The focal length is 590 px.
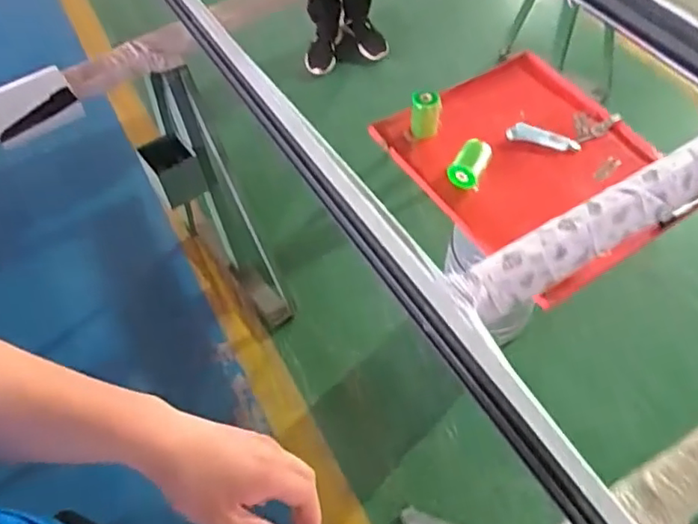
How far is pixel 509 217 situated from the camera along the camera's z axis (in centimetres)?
135.5

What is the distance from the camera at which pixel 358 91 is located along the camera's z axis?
278.7cm

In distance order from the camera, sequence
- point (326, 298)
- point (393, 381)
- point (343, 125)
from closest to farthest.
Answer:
point (393, 381) < point (326, 298) < point (343, 125)

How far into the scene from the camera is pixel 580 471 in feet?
1.973

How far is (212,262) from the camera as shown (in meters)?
2.125

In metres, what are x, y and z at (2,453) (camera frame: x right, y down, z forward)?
(-0.248, 0.137, 0.439)

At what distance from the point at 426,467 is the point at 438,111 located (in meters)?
0.973

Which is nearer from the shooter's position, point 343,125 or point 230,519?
point 230,519

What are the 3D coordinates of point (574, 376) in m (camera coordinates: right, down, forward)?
(0.638, 0.323, 1.638)

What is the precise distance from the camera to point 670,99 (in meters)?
2.363

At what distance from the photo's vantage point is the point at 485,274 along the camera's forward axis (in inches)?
28.16

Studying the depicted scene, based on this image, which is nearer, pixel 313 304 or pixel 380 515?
pixel 380 515

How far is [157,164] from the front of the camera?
1.455 m

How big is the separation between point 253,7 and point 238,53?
19.4 cm

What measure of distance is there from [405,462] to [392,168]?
0.964m

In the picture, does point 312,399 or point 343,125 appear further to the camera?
point 343,125

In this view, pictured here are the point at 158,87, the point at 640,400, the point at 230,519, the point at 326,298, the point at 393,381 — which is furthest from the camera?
the point at 326,298

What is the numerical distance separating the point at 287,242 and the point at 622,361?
1.190m

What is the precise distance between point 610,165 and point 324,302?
114.0cm

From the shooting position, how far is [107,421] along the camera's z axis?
1.479 ft

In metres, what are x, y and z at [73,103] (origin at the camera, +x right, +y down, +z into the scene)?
(-0.513, -0.296, 1.135)

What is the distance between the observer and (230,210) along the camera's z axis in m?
1.756

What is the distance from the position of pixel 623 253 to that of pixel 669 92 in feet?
5.355
